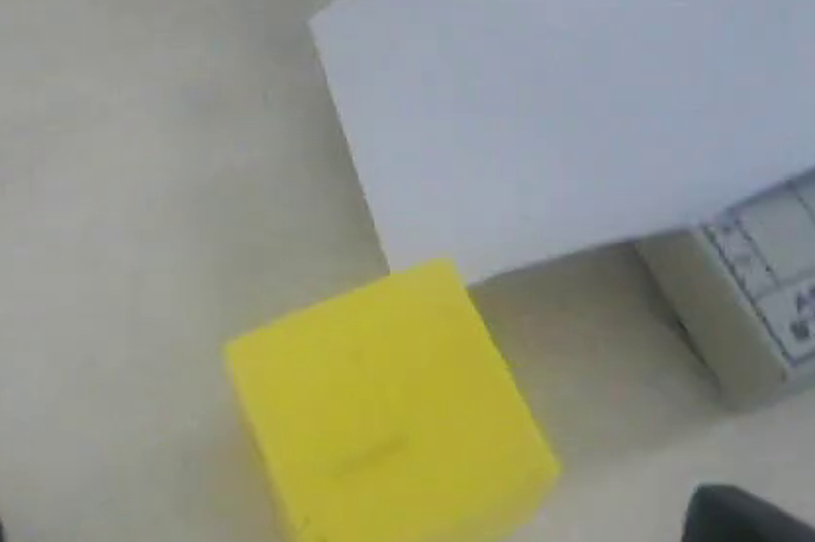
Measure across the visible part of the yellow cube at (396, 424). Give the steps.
Actual span ≈ 6.3 cm
Edges: (268, 485), (509, 372)
Span in the image = √((509 - 268)² + (485 - 372)²) = 266 px
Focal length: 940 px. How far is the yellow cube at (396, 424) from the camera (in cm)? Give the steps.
Depth = focal length × actual span / span in the image = 940 × 6.3 / 266 = 22.3 cm
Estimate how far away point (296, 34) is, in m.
0.34
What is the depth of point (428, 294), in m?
0.23
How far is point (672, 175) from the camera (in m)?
0.27
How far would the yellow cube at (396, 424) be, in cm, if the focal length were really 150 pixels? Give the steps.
Depth = focal length × actual span / span in the image = 150 × 6.3 / 266 = 3.6 cm
